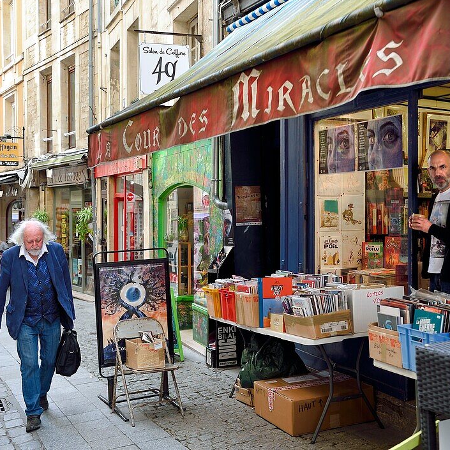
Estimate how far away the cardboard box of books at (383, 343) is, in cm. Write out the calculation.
Edges: (370, 324), (402, 367)
Actual size ≈ 33.7 cm
Apparent size = √((402 − 370)² + (367 − 324)²) = 54 px
Focal length ≈ 630 px
Distance from the camera = focal length × actual size ÷ apparent size = 630 × 33.7 ÷ 54 = 393.2 cm
